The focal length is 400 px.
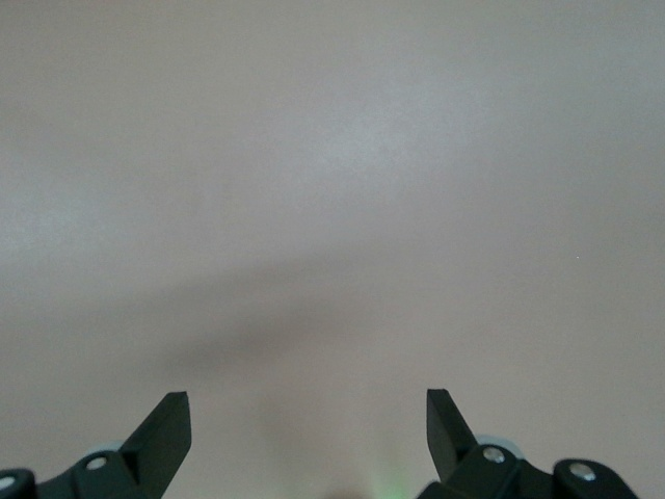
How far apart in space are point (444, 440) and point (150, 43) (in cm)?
69.2

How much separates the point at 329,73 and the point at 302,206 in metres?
0.21

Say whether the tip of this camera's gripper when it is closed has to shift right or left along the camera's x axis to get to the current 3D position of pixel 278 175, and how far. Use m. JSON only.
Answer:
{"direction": "left", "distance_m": 0.079}

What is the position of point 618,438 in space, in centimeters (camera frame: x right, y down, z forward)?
(49.5, 32.7, 69.6)

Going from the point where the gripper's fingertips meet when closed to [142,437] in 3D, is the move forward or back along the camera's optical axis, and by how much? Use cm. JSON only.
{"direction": "back", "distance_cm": 4.7}

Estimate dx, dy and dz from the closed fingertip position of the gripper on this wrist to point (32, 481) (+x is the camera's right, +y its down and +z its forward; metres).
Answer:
(-0.067, 0.000, -0.061)

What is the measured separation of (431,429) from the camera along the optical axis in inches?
5.53

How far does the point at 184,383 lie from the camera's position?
0.68 metres

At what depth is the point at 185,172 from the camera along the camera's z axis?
641 millimetres

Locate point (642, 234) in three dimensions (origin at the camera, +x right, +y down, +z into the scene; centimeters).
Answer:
(50.2, -2.7, 64.9)

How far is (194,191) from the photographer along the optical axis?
0.65 m

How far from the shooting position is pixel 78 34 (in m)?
0.61

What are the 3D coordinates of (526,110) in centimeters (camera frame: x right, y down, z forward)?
(29.8, -21.9, 62.3)

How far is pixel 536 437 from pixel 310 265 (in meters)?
0.50

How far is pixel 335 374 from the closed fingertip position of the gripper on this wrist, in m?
0.54

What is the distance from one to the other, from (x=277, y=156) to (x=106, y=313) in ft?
1.27

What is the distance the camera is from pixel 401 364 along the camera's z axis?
2.228 ft

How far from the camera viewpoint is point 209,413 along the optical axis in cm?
68.9

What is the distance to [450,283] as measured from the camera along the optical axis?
26.10 inches

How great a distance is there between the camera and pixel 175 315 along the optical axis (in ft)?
2.19

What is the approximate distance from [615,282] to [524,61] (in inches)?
15.23

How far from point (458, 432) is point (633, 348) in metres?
0.73
